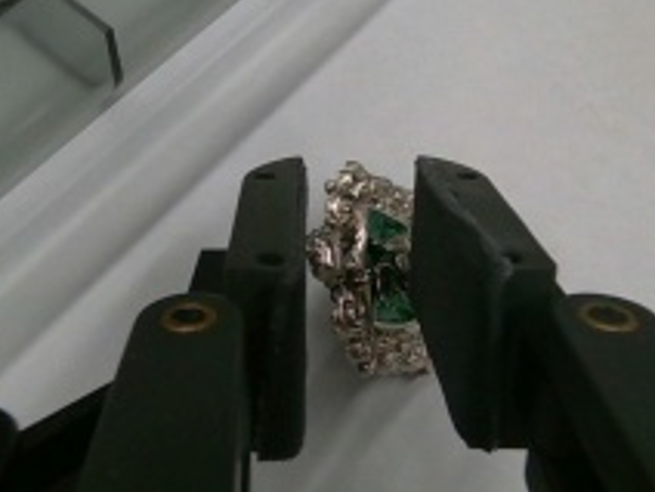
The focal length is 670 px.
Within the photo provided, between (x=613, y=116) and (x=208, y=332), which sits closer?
(x=208, y=332)

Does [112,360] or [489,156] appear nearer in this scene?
[112,360]

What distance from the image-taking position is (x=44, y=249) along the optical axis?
0.12 m

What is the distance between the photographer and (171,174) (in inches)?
5.09

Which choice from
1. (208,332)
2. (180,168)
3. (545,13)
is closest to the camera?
(208,332)

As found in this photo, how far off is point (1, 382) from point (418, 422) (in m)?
0.07

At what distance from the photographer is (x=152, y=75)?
0.14 metres

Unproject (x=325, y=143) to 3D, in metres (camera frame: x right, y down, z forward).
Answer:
(0.000, -0.021, 0.136)

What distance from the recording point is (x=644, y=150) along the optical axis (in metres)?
0.15

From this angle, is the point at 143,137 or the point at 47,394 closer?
the point at 47,394

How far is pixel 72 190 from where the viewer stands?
0.12 m

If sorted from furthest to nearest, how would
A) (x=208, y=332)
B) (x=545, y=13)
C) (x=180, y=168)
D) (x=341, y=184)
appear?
1. (x=545, y=13)
2. (x=180, y=168)
3. (x=341, y=184)
4. (x=208, y=332)

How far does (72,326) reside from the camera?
0.12 meters

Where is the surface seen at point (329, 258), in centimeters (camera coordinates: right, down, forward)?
(0.0, 0.2, 10.2)

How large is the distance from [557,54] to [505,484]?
0.10 meters

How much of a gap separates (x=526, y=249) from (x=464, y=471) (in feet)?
0.17

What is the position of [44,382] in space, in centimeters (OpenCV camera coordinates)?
(-4.7, 2.3, 11.2)

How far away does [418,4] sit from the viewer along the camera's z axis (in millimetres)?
154

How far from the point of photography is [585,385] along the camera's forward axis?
6.4 centimetres

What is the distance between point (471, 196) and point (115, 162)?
72 mm

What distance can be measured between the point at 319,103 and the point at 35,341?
72mm

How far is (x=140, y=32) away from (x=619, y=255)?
103mm

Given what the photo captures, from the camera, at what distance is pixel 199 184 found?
5.08 inches
